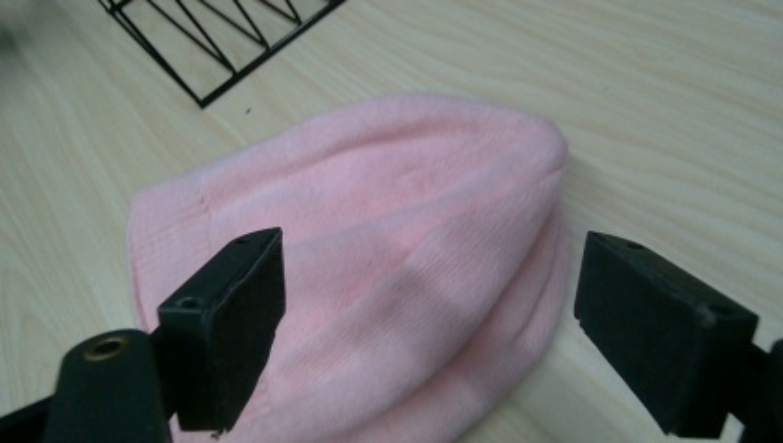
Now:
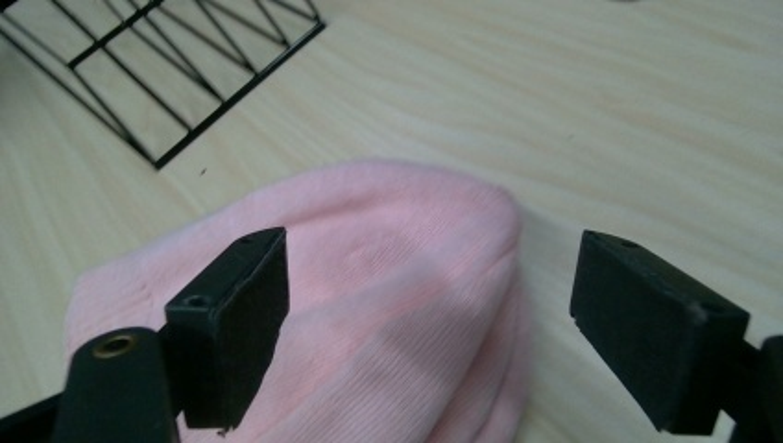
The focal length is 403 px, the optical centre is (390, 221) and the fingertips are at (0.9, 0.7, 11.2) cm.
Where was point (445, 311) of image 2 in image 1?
[492, 221]
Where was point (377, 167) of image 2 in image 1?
[430, 99]
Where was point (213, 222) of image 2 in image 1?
[269, 145]
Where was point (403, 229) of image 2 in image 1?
[454, 154]
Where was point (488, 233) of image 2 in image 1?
[537, 154]
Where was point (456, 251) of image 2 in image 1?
[505, 171]
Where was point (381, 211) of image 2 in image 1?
[433, 138]
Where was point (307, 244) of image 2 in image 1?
[362, 165]
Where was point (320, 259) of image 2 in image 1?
[374, 179]
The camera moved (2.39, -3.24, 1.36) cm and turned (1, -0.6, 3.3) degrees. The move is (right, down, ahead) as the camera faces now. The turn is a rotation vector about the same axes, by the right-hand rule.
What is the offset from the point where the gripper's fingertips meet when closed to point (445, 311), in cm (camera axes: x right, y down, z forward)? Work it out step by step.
Same point in image 1: (492, 221)
Lens distortion: small
With the camera's turn undone = (492, 221) rotated by (-1, 0.6, -3.3) degrees = (497, 222)
Parallax in y = 222 - 311 = -89 px
Pixels from centre = 222 - 221 = 1 px
Depth = (focal length * move down - pixels from centre * move ahead) / parallax = (403 * (-3.24) - 1 * 1.36) / (-89) = (-1305.72 - 1.36) / (-89) = -1307.08 / (-89) = 14.7 cm
Right of the camera = (x - centre x) * depth / focal length = (445 - 390) * 14.7 / 403 = 2.0 cm
Down from the camera = (y - centre y) * depth / focal length = (311 - 221) * 14.7 / 403 = 3.3 cm
Offset = (right, down, depth) - fingertips = (2.0, 3.3, 14.7) - (0.9, 0.7, 11.2) = (1.1, 2.6, 3.5) cm
Is that point where the fingertips would close? no
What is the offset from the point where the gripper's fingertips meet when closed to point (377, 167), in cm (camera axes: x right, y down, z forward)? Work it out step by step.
Same point in image 1: (430, 99)
Lens distortion: small
With the camera's turn undone = (430, 99) rotated by (-1, 0.6, -3.3) degrees = (427, 104)
Parallax in y = 104 - 167 = -63 px
Pixels from centre = 104 - 221 = -117 px
Depth = (focal length * move down - pixels from centre * move ahead) / parallax = (403 * (-3.24) - (-117) * 1.36) / (-63) = (-1305.72 - (-159.12)) / (-63) = -1146.6 / (-63) = 18.2 cm
Right of the camera = (x - centre x) * depth / focal length = (377 - 390) * 18.2 / 403 = -0.6 cm
Down from the camera = (y - centre y) * depth / focal length = (167 - 221) * 18.2 / 403 = -2.4 cm
Offset = (right, down, depth) - fingertips = (-0.6, -2.4, 18.2) - (0.9, 0.7, 11.2) = (-1.5, -3.1, 7.0) cm
Is that point where the fingertips would close? no
